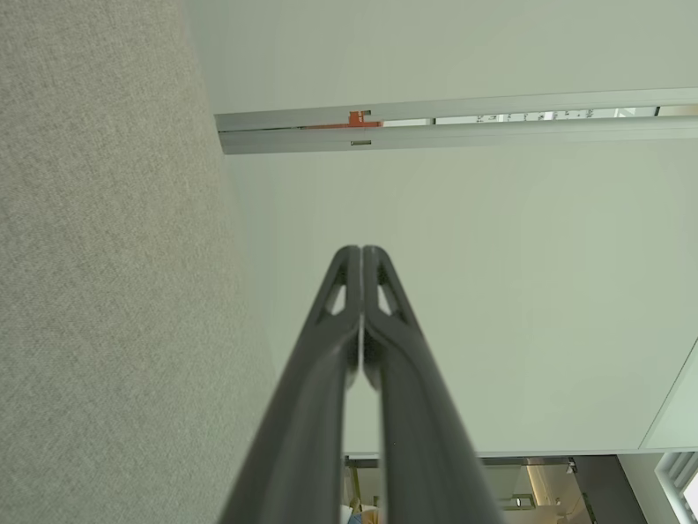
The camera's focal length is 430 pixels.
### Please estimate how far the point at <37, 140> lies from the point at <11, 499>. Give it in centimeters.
Roughly 14.7 cm in a straight line.

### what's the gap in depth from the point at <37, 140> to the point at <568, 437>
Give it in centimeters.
My estimate is 101.1 cm.

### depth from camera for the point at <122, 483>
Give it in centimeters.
Looks like 23.7 cm.

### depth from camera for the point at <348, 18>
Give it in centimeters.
Estimated at 61.9 cm.

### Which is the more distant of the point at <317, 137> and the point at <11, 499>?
It's the point at <317, 137>.

